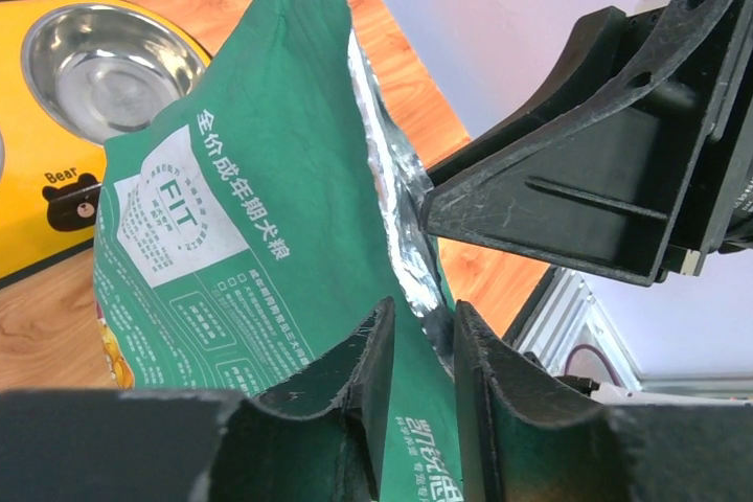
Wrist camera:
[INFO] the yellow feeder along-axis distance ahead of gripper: 30.0 cm.
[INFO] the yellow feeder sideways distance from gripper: 30.4 cm left.
